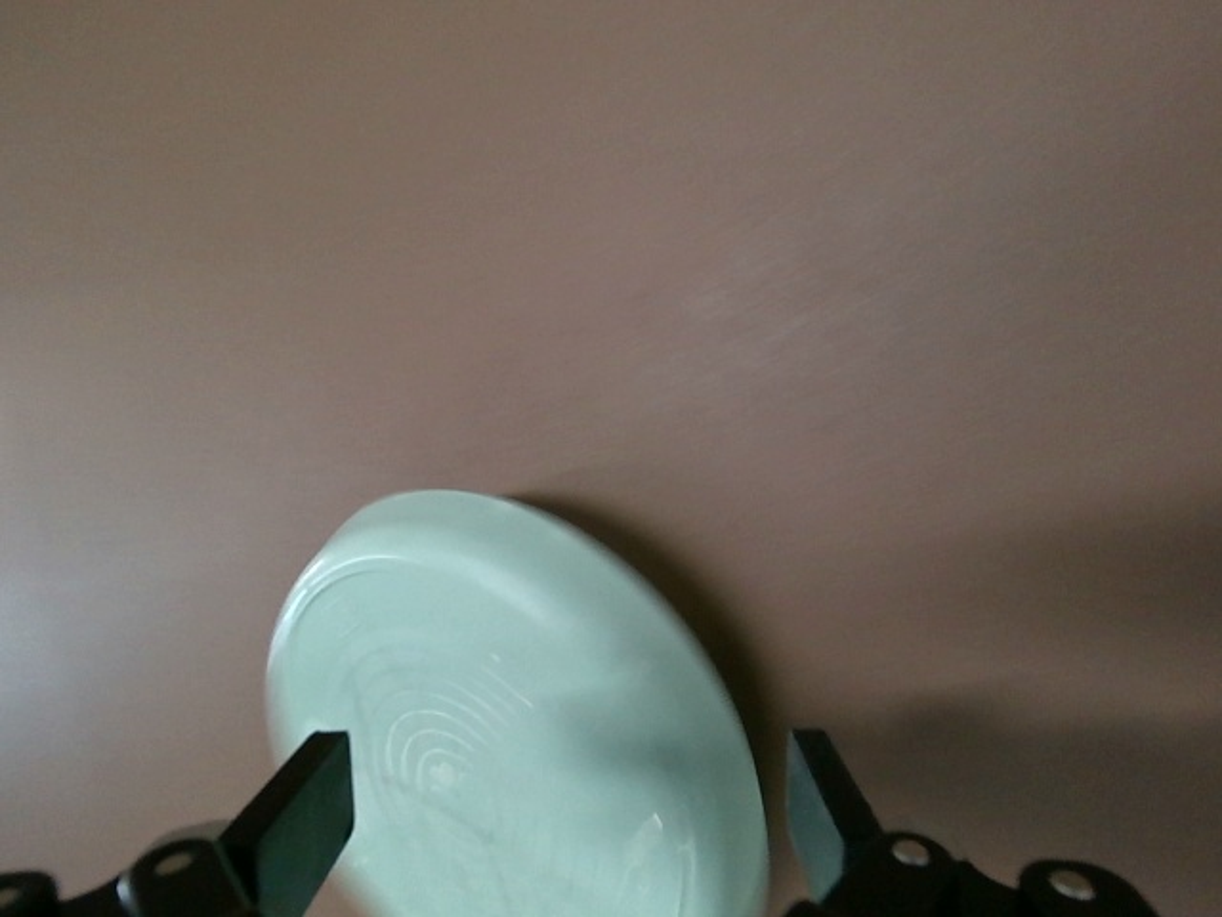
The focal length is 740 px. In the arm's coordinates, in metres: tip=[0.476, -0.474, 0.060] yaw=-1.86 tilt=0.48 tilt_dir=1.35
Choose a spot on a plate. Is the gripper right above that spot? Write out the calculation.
Plate: pixel (554, 765)
Where the gripper would land: (650, 677)
Error right in the picture ≈ -0.030 m
Error up in the picture ≈ -0.031 m
Picture right, in the arm's axes = (cos(yaw), sin(yaw)) = (cos(-1.86), sin(-1.86)) = (-0.285, -0.958)
Picture up, in the arm's axes = (-sin(yaw), cos(yaw)) = (0.958, -0.285)
Move = error right × picture right + error up × picture up = -0.030 × (-0.285, -0.958) + (-0.031) × (0.958, -0.285) = (-0.021, 0.038) m
New position = tip + move = (0.476, -0.474) + (-0.021, 0.038) = (0.455, -0.436) m
Distance to move = √((-0.021)² + 0.038²) = 0.043 m
Lined up (within 0.02 m)? 0.043 ≥ 0.02, so no
